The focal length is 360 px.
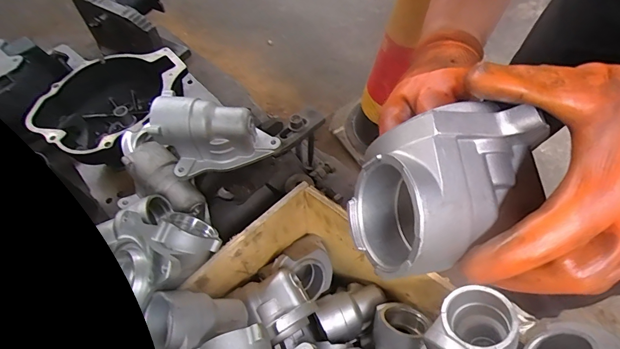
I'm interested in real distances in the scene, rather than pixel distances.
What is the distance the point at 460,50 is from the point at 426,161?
0.14 metres

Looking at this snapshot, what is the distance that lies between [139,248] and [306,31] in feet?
4.23

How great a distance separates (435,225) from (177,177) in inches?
18.70

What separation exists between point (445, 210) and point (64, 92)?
1.02 metres

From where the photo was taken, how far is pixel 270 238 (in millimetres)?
558

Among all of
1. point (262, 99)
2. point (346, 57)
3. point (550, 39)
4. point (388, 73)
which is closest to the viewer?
point (550, 39)

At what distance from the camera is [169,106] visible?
0.52 m

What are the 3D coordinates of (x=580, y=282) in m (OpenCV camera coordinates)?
(0.141, 0.056, 0.189)

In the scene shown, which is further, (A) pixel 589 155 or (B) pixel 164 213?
(B) pixel 164 213

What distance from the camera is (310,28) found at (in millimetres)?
1540

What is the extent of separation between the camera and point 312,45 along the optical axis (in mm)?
1444

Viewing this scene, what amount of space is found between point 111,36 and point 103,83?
276 millimetres

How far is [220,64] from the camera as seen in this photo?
4.450ft

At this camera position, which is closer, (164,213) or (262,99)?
(164,213)

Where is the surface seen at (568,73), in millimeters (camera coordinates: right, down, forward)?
(143, -56, 200)

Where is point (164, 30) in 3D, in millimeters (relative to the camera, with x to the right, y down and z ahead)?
(-568, -560, 1410)

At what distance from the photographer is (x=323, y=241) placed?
2.068 ft

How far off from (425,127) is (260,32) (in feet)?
4.79

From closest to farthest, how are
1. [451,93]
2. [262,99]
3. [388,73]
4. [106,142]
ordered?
[451,93] < [106,142] < [388,73] < [262,99]

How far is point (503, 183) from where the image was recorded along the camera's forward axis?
0.701 feet

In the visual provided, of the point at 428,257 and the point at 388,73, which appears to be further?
the point at 388,73

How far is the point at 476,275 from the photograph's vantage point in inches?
7.61

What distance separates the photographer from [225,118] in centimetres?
53.1
